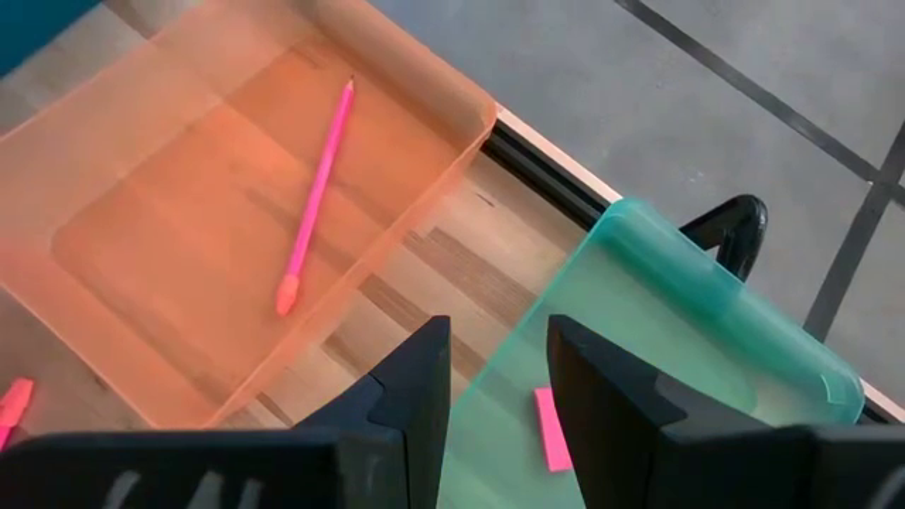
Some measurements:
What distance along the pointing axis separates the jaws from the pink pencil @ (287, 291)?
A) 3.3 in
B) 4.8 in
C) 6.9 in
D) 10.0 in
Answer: C) 6.9 in
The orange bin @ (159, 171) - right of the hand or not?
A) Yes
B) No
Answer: B) No
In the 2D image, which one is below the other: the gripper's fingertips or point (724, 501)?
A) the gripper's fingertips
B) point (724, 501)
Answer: B) point (724, 501)
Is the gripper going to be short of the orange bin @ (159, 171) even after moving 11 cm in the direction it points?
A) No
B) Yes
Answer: B) Yes
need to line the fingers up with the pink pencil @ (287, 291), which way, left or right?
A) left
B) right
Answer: A) left
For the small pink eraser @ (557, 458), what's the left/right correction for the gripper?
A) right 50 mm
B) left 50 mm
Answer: A) right 50 mm
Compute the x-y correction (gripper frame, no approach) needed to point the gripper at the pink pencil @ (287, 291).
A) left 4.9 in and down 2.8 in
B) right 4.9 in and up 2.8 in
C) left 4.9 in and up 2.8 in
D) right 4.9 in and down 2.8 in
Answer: A) left 4.9 in and down 2.8 in
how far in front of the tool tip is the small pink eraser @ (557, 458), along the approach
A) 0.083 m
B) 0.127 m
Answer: B) 0.127 m
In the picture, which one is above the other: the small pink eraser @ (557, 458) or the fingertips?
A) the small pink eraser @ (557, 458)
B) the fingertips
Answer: B) the fingertips
